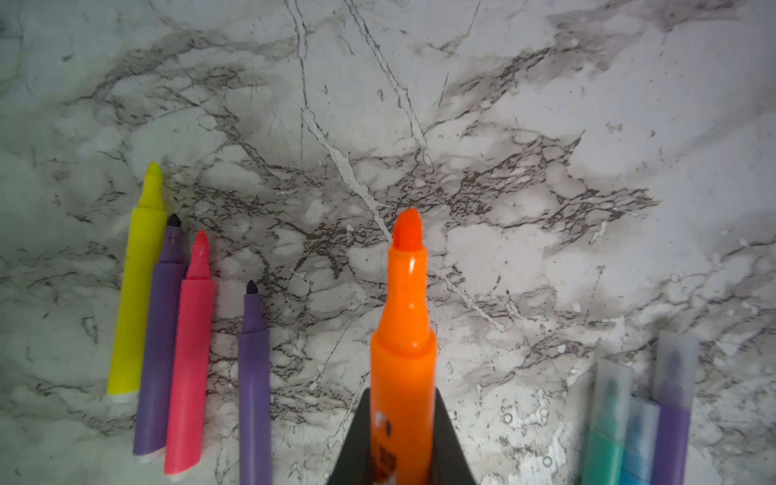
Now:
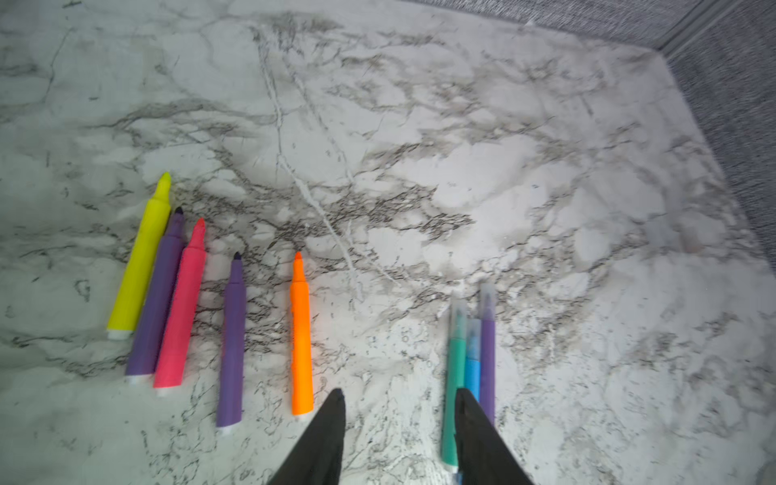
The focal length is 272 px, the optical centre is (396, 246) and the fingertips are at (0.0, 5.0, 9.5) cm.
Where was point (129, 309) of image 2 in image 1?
[127, 368]
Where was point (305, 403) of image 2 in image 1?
out of view
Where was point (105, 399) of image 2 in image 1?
[128, 466]
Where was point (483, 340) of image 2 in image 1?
[662, 445]
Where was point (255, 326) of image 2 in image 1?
[284, 385]
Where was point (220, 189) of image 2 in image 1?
[227, 178]
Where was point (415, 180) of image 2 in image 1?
[538, 127]
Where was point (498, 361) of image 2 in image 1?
[686, 475]
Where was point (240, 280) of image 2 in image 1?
[258, 323]
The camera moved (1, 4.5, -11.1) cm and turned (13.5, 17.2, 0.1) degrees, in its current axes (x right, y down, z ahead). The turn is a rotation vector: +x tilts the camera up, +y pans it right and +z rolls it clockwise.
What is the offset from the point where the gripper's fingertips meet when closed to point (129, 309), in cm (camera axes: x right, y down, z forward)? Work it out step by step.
Match in image 1: (127, 368)
Lens distortion: small
With the camera's turn undone = (127, 368) rotated by (-13.5, -17.2, -0.1) degrees = (-225, 568)
Parallax in x = -225 − 129 = -354 px
Pixels from centre = -225 − 396 = -621 px
Depth = (focal length × move right − pixels from centre × move ahead) / parallax = (272 × 1 − (-621) × (-11.1)) / (-354) = (272 − 6893.1) / (-354) = -6621.1 / (-354) = 18.7 cm
Right of the camera ≈ -18.5 cm
Down from the camera ≈ 4.1 cm
From the fingertips = (right, down, depth) − fingertips = (-18.5, 4.1, 18.7) − (0.0, 5.0, 9.5) = (-18.5, -0.9, 9.2) cm
Between the fingers? no
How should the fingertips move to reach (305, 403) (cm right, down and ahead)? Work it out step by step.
Match in image 1: out of view, so can't triangulate
Estimated depth ≈ 20.3 cm
Right of the camera ≈ -6.9 cm
Down from the camera ≈ 11.0 cm
From the fingertips = (right, down, depth) − fingertips = (-6.9, 11.0, 20.3) − (0.0, 5.0, 9.5) = (-6.9, 6.0, 10.8) cm
Between the fingers? no
